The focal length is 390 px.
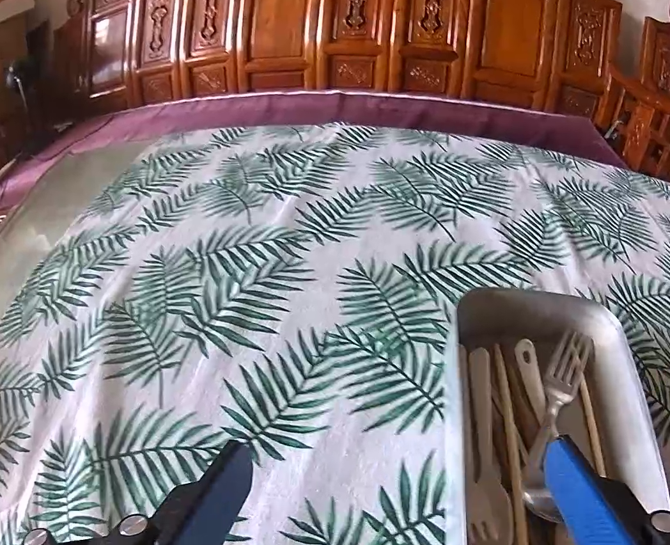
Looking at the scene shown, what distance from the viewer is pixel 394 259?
0.346 meters

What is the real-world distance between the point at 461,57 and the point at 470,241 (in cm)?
92.4

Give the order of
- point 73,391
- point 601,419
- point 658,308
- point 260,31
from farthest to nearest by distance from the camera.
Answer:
point 260,31 > point 658,308 > point 73,391 > point 601,419

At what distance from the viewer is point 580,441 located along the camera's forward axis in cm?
20.3

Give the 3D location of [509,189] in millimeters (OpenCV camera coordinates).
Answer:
(207, -107, 440)

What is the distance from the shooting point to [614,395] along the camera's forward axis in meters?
0.204

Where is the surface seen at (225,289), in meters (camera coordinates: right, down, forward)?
(-0.094, 0.012, 0.329)

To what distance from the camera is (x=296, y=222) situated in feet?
1.293

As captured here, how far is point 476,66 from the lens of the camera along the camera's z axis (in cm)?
101.4

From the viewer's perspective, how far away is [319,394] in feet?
0.820

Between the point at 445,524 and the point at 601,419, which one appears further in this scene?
the point at 601,419

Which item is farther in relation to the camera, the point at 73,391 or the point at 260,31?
the point at 260,31

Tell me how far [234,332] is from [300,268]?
84 mm

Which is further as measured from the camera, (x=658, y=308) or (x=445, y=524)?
(x=658, y=308)

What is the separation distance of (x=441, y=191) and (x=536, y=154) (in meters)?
0.220

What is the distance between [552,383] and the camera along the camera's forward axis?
9.28 inches

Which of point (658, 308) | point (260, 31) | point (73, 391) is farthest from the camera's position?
point (260, 31)

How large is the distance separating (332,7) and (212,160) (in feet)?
2.704

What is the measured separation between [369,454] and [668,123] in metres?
0.955

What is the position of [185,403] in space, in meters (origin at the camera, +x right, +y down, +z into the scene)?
(-0.106, 0.086, 0.249)

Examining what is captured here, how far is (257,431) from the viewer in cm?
23.3

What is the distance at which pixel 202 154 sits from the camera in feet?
1.791

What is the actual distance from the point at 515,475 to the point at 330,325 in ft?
0.553
